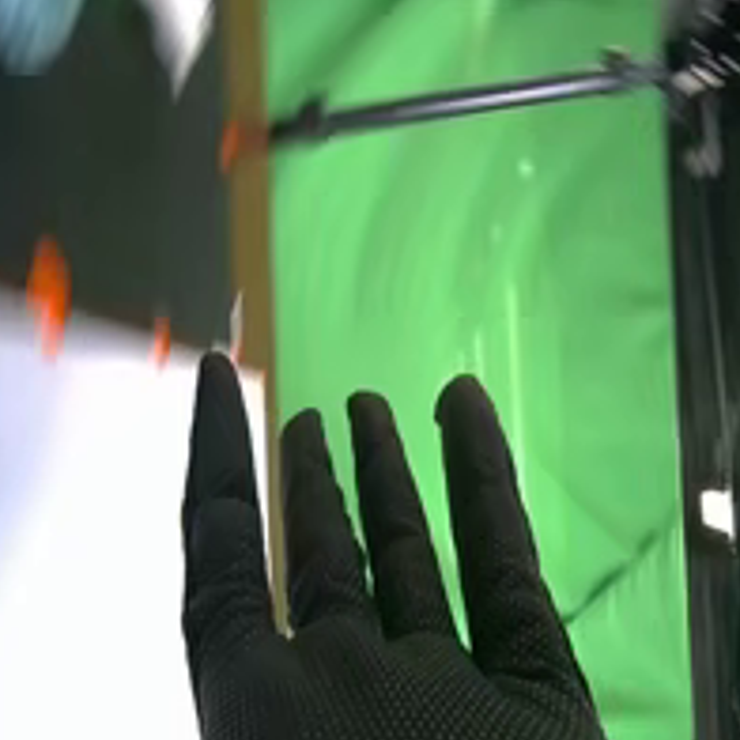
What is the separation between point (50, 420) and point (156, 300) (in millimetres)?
90

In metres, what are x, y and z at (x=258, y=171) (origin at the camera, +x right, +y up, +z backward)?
(-0.123, 0.124, -0.481)

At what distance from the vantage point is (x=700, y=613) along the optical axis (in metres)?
2.084

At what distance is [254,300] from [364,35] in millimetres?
1082

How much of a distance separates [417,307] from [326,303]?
0.286 m

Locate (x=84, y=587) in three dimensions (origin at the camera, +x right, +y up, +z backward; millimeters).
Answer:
(-136, -59, -210)

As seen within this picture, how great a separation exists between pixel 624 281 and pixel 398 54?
84.0cm

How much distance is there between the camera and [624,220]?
4.392ft

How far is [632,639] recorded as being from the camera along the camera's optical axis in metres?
1.283

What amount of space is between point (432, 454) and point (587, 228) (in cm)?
65.0

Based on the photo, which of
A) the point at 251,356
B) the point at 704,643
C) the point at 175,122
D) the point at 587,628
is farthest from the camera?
the point at 704,643

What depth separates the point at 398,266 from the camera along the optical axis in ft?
4.438

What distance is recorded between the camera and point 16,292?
0.183 metres

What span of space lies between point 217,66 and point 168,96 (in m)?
0.097

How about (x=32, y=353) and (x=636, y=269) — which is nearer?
(x=32, y=353)

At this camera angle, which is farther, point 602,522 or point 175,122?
point 602,522

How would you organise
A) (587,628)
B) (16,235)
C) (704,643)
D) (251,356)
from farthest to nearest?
(704,643)
(587,628)
(251,356)
(16,235)

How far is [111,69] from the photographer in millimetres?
246

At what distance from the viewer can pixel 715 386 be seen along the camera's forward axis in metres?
2.220

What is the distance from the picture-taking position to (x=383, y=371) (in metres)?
1.349

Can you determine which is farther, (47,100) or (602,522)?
(602,522)

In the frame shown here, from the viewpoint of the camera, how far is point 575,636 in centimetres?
129.2

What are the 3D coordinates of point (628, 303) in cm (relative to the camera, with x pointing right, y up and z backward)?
(83.9, 12.1, -133.3)
